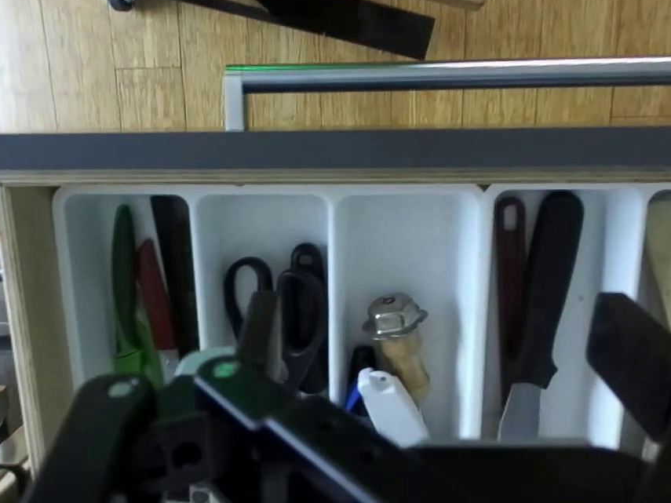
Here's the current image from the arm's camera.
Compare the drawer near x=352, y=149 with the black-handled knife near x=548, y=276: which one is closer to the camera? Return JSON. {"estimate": "drawer"}
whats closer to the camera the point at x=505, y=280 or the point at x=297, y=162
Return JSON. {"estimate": "point at x=297, y=162"}
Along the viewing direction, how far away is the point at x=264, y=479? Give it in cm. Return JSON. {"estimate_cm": 9.6}
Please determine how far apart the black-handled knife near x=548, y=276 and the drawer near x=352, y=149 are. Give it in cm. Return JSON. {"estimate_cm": 17.9}
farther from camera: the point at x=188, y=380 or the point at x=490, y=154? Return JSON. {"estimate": "point at x=490, y=154"}
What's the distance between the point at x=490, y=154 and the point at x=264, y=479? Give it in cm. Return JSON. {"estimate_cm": 23.7}
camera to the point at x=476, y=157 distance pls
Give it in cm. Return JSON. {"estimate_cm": 29.7}
